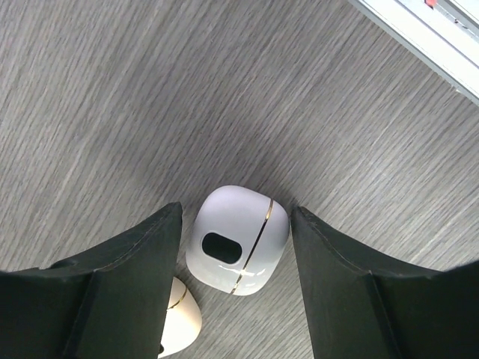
To fit around the white charging case near 235,250, the fingers should spread 4 centimeters.
Seen from the camera, the white charging case near 235,250 lies at a depth of 13 centimeters.
